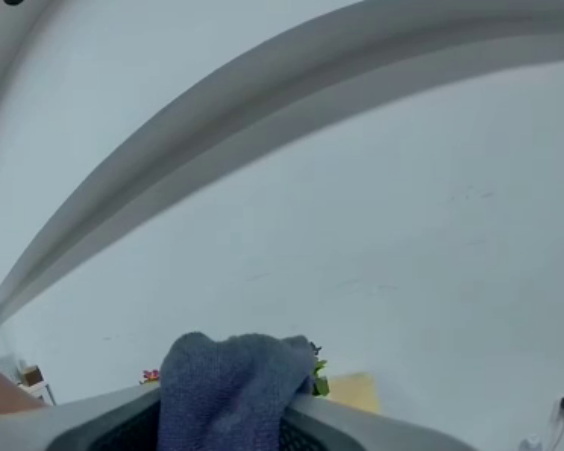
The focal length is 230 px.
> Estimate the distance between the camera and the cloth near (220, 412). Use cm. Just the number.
6.6
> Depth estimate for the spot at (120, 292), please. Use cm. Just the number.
65.3
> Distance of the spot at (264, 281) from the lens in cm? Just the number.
56.3
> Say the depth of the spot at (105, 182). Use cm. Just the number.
57.9
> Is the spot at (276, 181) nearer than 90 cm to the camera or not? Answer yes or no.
Yes
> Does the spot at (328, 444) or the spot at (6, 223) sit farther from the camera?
spot at (6, 223)
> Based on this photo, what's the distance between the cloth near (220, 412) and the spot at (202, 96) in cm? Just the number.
58.7
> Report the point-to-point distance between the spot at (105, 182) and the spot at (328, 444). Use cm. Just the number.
79.1
